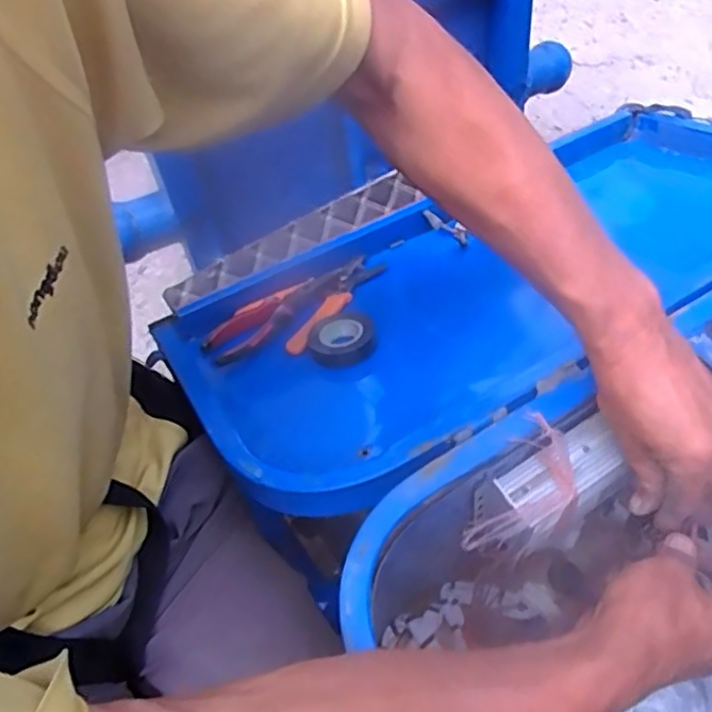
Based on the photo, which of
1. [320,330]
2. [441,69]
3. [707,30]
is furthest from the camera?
[707,30]

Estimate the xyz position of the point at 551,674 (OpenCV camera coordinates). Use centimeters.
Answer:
(9.8, 15.8, 30.5)

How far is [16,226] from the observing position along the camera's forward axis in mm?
269

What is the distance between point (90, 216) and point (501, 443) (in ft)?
0.917

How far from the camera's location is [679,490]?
15.60 inches

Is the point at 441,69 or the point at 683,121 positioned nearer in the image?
the point at 441,69

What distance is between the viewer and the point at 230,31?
31.3 centimetres

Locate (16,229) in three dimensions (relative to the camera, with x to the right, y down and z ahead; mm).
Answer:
(-140, -52, 269)

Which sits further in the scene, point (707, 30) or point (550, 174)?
point (707, 30)

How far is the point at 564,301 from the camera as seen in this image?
1.323 feet

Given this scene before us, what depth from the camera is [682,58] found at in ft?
4.717

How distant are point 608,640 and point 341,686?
144 mm

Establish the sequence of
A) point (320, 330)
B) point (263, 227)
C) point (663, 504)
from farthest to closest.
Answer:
point (263, 227), point (320, 330), point (663, 504)

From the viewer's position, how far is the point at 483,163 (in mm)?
385

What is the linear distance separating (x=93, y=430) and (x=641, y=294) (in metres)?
0.349

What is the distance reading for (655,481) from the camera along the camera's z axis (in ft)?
1.359

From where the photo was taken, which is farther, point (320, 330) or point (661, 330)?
point (320, 330)

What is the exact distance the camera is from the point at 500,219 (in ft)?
1.302

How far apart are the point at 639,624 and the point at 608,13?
159.9cm

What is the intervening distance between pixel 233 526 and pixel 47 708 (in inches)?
12.13

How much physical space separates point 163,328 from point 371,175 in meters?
0.330

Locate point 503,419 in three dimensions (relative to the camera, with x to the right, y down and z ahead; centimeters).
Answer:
(10.1, 4.4, 42.3)

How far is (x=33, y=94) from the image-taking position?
0.268 metres
